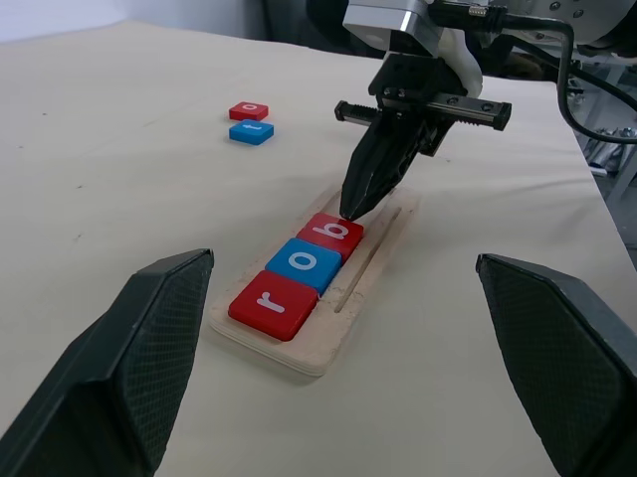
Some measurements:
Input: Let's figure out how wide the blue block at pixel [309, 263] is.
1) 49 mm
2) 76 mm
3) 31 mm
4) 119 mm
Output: 3
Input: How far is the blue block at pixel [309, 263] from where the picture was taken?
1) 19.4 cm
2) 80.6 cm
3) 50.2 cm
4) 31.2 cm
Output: 1
